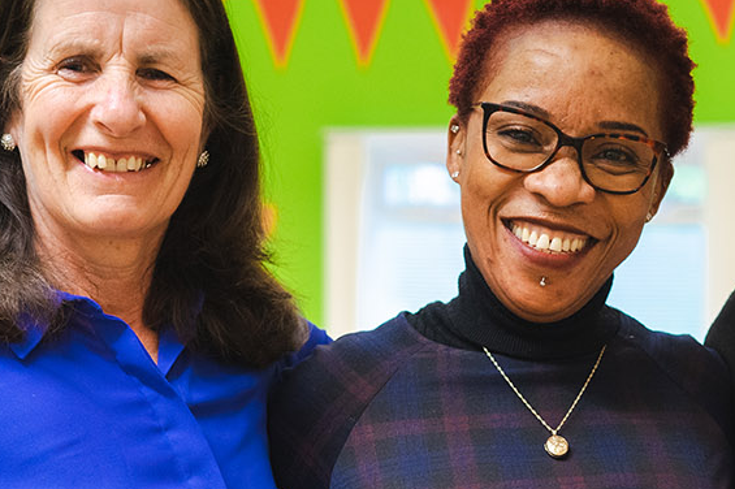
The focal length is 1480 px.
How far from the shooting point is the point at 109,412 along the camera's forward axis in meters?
1.46

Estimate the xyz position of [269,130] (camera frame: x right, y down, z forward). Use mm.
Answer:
(-124, -146, 1955)

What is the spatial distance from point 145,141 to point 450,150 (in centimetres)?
40

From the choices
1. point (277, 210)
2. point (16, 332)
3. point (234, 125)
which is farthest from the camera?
point (277, 210)

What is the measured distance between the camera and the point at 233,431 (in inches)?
62.1

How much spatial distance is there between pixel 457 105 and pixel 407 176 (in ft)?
19.4

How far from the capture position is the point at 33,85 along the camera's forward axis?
1.54m

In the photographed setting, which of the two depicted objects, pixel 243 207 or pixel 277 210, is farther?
pixel 277 210

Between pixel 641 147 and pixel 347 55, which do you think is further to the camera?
pixel 347 55

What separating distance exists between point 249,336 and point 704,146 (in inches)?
224

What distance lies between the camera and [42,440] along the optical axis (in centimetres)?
141

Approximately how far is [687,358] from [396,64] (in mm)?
6091

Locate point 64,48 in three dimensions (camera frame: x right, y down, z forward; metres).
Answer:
(-0.30, -0.19, 1.54)

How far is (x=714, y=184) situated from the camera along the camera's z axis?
695 cm

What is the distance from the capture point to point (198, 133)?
160cm

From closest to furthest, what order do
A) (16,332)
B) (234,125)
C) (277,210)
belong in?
(16,332) → (234,125) → (277,210)

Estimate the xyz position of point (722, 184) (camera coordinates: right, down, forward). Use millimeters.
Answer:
(1685, -291, 6943)

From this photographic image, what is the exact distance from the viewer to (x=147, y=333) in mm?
1621

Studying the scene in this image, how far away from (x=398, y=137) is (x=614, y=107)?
5981mm

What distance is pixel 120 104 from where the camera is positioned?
1.51 metres

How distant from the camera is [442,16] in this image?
581 cm

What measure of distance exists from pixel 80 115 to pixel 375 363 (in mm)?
411

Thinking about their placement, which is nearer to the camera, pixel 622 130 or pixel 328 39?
pixel 622 130
